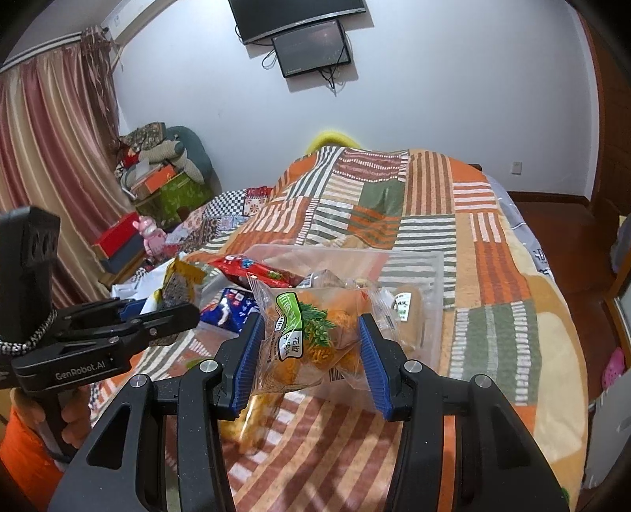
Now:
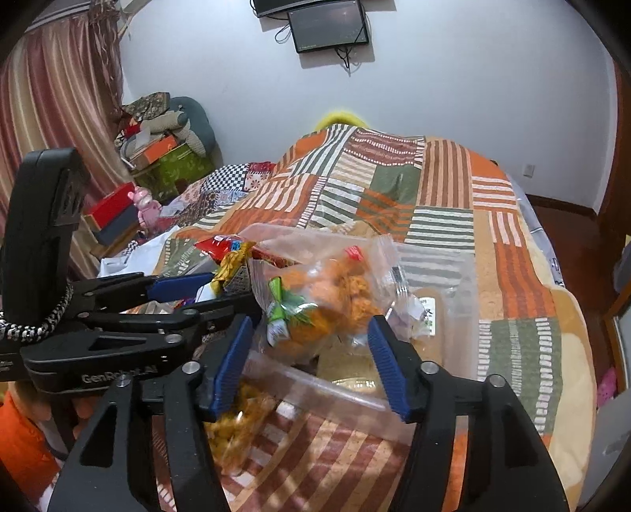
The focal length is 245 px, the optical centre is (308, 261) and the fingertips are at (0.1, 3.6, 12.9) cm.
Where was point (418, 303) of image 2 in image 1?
[395, 297]
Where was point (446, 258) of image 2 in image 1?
[429, 261]
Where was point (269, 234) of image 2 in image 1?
[270, 253]
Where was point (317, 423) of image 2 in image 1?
[318, 404]
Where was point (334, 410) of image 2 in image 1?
[332, 392]
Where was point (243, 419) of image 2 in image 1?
[256, 401]
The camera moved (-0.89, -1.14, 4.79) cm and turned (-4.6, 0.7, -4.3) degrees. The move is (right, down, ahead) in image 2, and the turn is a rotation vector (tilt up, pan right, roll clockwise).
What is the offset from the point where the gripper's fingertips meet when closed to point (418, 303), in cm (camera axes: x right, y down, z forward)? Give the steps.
Match in image 1: (395, 297)
Lens distortion: too large to triangulate
Estimated depth ≈ 14.6 cm
Right of the camera ≈ 7.1 cm
Down from the camera ≈ 2.7 cm
From the fingertips = (right, down, depth) − fingertips = (7.1, 2.7, 14.6) − (0.1, 3.6, 12.9) = (7.0, -0.9, 1.7) cm
Is that point where the fingertips would close? no
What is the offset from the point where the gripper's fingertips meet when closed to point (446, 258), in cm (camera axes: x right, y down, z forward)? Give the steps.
Match in image 1: (429, 261)
Lens distortion: too large to triangulate
Estimated depth ≈ 19.4 cm
Right of the camera ≈ 12.3 cm
Down from the camera ≈ -0.2 cm
From the fingertips = (right, down, depth) − fingertips = (12.3, -0.2, 19.4) − (0.1, 3.6, 12.9) = (12.2, -3.8, 6.5) cm
Is that point where the fingertips would close? no
